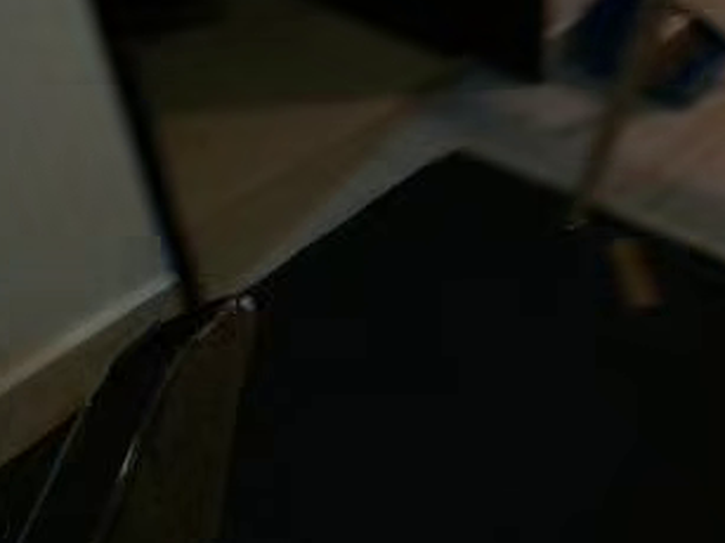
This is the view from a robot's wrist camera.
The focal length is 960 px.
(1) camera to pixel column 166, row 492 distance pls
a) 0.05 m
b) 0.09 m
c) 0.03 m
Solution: b)
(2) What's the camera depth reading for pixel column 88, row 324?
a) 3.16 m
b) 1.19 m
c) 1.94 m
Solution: b)
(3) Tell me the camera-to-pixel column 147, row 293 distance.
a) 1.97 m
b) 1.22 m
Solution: b)
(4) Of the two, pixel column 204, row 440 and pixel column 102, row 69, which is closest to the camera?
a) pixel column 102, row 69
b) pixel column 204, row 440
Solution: b)
